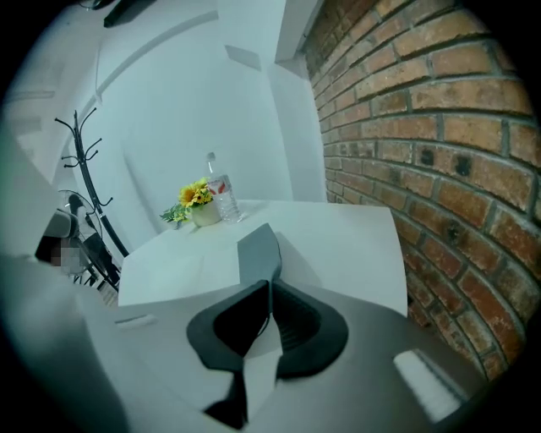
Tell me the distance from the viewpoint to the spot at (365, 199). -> 14.9 inches
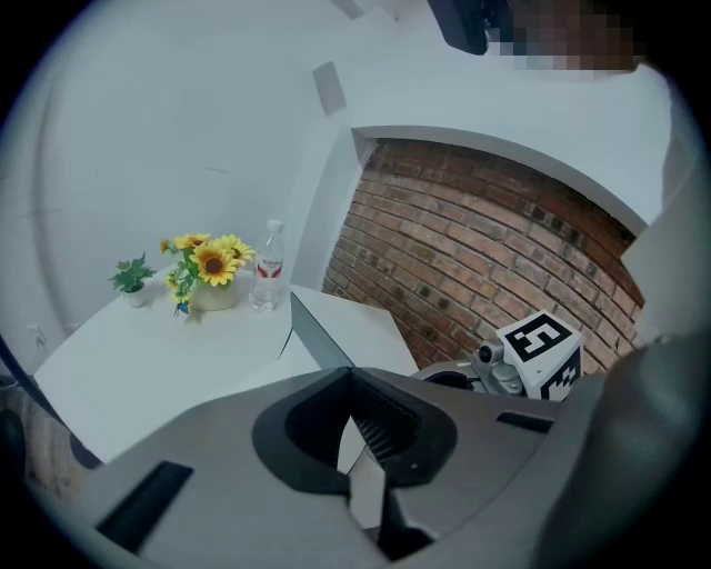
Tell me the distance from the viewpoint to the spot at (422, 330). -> 23.4 inches
